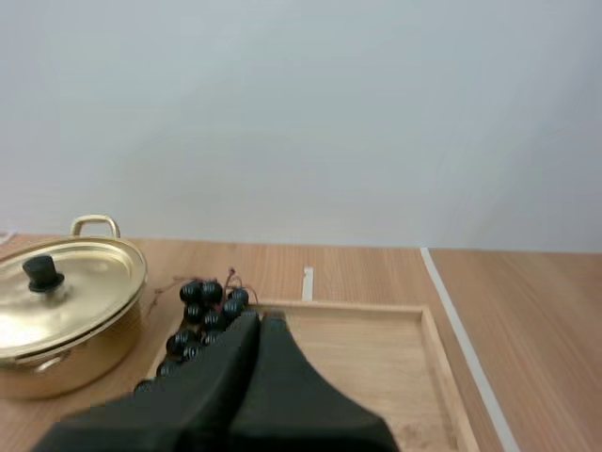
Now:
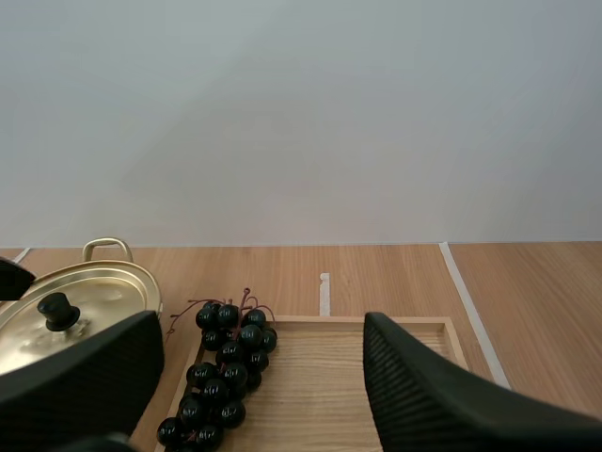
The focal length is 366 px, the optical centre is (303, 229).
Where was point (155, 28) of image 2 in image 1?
[164, 21]
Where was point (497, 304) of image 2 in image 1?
[473, 301]
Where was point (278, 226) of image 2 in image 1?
[266, 222]
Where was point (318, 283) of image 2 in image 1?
[302, 276]
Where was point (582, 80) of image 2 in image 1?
[548, 95]
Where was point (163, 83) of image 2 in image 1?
[166, 73]
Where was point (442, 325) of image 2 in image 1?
[420, 313]
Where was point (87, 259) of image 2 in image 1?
[74, 235]
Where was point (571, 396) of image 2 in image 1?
[540, 381]
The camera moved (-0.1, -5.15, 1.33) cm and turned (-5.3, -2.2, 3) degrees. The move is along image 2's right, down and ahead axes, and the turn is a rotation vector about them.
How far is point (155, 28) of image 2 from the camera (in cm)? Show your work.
In image 1: (164, 21)
Lens distortion: small
Corrected for the turn = (164, 21) rotated by (5.3, 2.2, -3) degrees = (160, -15)
Parallax in y = -15 − 28 = -43 px
Pixels from centre = -15 − 229 = -244 px
Depth = (focal length × move down − pixels from centre × move ahead) ÷ parallax = (366 × (-5.15) − (-244) × 1.33) ÷ (-43) = (-1884.9 − (-324.52)) ÷ (-43) = -1560.38 ÷ (-43) = 36.3 cm
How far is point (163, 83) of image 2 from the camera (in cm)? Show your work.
In image 1: (166, 73)
Lens distortion: small
Corrected for the turn = (166, 73) rotated by (5.3, 2.2, -3) degrees = (167, 41)
Parallax in y = 41 − 83 = -42 px
Pixels from centre = 41 − 229 = -188 px
Depth = (focal length × move down − pixels from centre × move ahead) ÷ parallax = (366 × (-5.15) − (-188) × 1.33) ÷ (-42) = (-1884.9 − (-250.04)) ÷ (-42) = -1634.86 ÷ (-42) = 38.9 cm
